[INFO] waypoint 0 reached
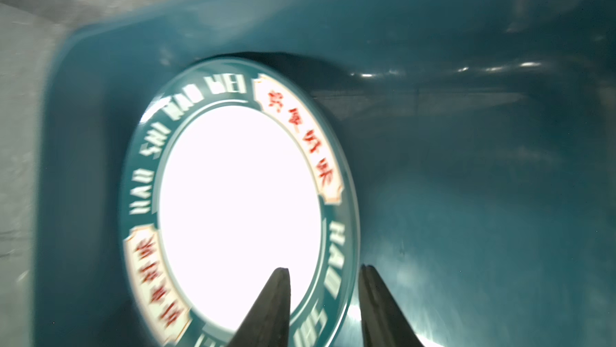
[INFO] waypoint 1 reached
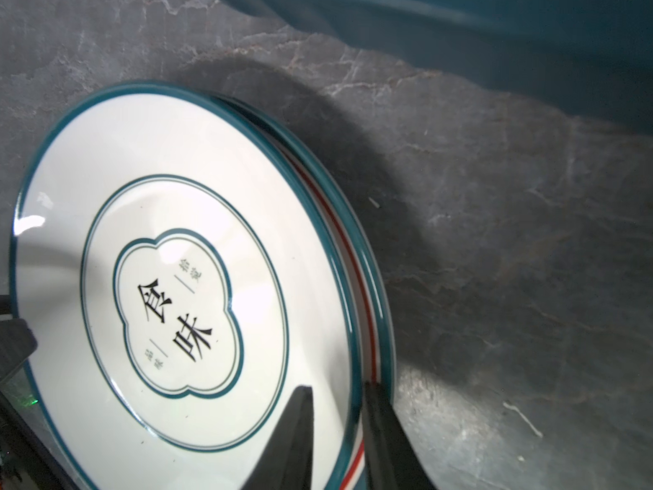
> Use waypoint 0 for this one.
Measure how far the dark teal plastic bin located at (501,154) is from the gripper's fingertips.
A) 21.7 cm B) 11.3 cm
B) 11.3 cm
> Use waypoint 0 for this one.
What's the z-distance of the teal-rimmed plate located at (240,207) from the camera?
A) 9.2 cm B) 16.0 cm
B) 16.0 cm
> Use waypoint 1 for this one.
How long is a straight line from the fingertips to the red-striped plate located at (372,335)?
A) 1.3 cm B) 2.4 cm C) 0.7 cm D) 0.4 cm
B) 2.4 cm
